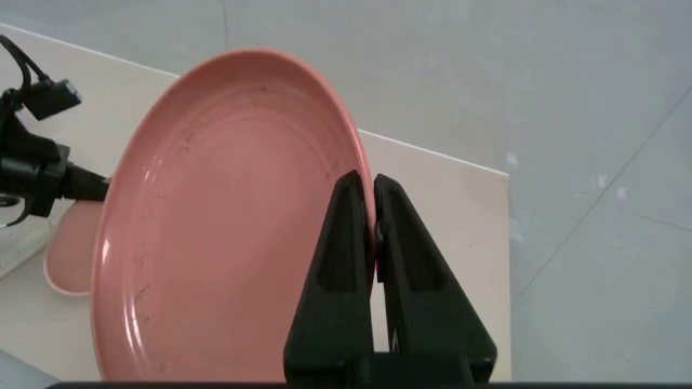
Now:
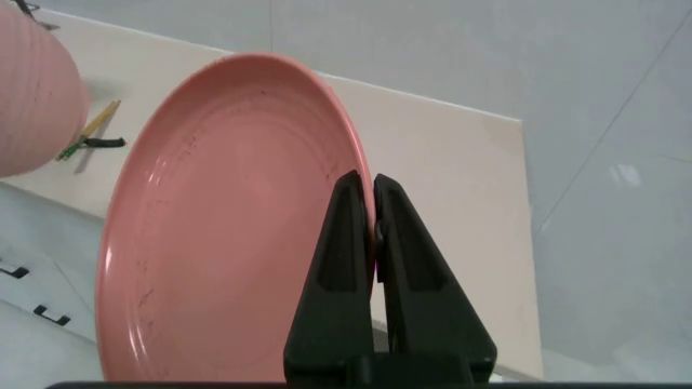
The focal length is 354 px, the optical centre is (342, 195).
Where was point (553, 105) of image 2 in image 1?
[544, 162]
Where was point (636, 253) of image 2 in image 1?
[633, 325]
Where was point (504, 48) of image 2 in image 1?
[489, 94]
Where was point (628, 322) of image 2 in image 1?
out of view
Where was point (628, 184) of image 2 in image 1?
[628, 253]
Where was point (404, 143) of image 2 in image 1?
hidden
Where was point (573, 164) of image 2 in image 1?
[565, 227]
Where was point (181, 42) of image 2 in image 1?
[128, 61]
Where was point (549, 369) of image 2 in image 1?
out of view
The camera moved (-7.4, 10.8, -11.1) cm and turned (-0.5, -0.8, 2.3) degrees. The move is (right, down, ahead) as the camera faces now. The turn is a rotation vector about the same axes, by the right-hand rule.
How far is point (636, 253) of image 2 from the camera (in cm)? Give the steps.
Match in image 1: (633, 325)
Lens distortion: small
Corrected for the turn = (633, 325) rotated by (0.5, 0.8, -2.3) degrees = (645, 311)
Disparity in y = 311 - 253 = 58 px
Pixels from centre = 311 - 195 = 116 px
Depth = (focal length × move down - pixels from centre × move ahead) / disparity = (354 × 10.8 - 116 × (-11.1)) / 58 = (3823.2 - (-1287.6)) / 58 = 5110.8 / 58 = 88.1 cm
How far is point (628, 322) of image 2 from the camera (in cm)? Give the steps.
Match in image 1: out of view, so can't triangulate
Estimated depth ≈ 101.0 cm
